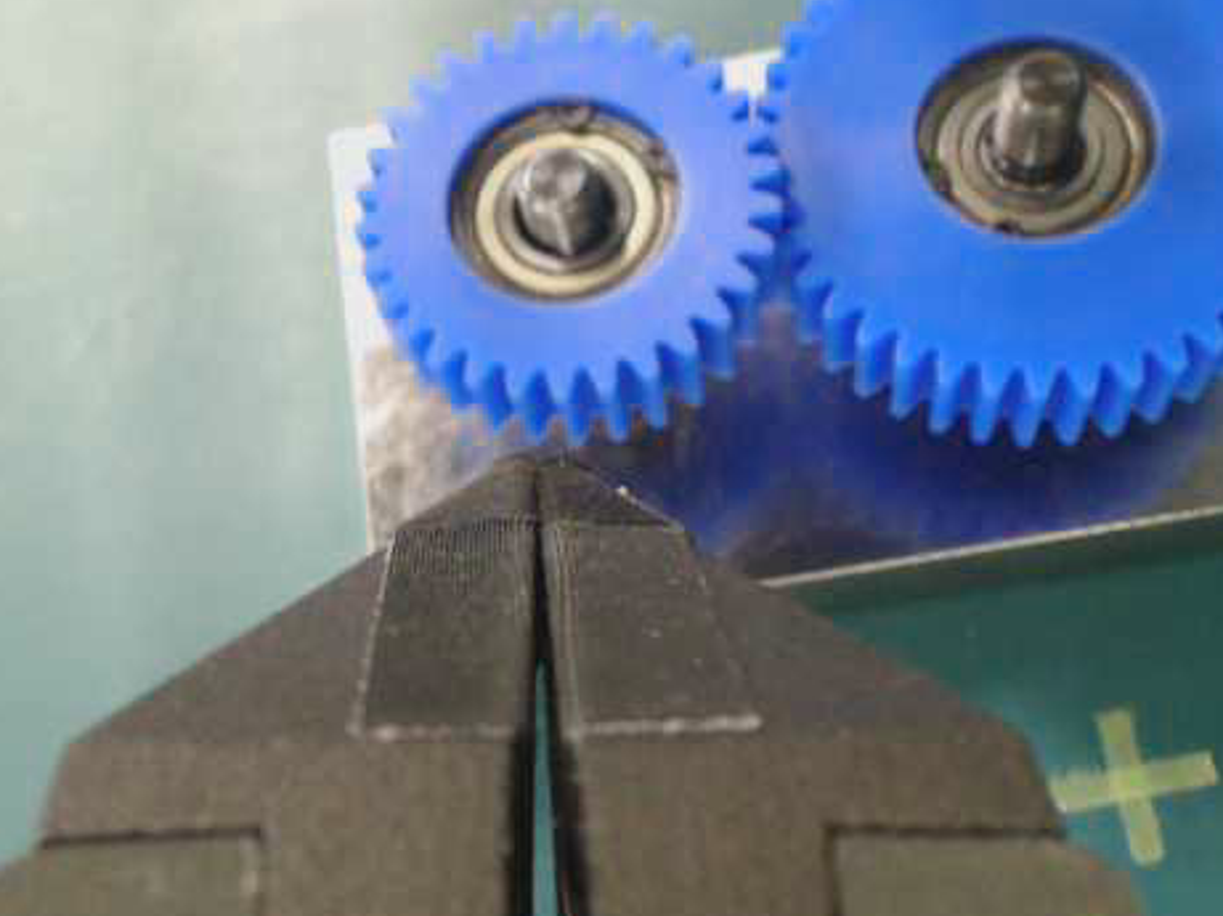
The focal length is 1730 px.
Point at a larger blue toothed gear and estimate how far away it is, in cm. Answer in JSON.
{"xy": [988, 327], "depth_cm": 23.9}
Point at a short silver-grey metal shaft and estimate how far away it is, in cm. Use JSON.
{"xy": [1041, 102], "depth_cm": 23.9}
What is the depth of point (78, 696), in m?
0.304
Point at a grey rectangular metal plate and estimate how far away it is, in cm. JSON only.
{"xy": [791, 473], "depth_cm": 28.0}
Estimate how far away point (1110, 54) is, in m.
0.252
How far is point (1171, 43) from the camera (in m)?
0.251
